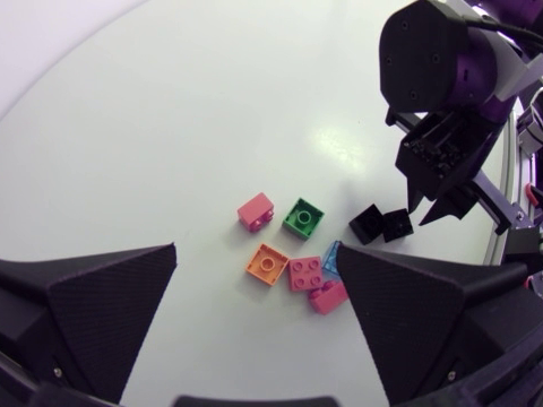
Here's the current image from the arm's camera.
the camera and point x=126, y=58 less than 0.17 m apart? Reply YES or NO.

NO

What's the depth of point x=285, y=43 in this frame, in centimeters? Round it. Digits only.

38

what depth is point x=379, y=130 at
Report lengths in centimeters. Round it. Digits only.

33

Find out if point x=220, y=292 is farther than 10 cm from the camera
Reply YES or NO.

YES

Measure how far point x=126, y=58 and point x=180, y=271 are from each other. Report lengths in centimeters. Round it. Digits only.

39

